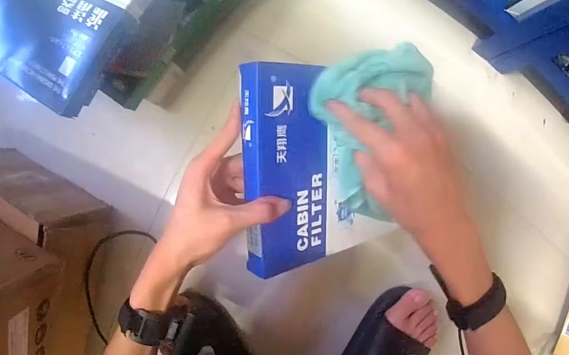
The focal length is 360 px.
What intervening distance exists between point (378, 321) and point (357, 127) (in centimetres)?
30.9

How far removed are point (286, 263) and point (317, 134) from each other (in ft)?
0.443

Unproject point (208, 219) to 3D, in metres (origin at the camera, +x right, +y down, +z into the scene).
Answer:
(-0.067, 0.035, 0.303)

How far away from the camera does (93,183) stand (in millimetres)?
501

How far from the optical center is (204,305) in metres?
0.503

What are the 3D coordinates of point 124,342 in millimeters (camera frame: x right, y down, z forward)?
(-160, 149, 291)

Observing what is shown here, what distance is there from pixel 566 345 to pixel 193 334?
0.662 metres

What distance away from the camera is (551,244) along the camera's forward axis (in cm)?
50.1

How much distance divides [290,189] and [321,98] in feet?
0.303

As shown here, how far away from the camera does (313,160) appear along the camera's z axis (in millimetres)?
356

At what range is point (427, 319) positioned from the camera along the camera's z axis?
0.461 metres

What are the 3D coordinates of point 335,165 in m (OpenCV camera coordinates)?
(0.053, -0.013, 0.371)

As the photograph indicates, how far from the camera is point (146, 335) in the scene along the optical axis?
302mm

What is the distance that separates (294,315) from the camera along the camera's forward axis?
0.504 m

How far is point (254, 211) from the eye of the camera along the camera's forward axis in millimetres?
309

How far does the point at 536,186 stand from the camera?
1.645ft
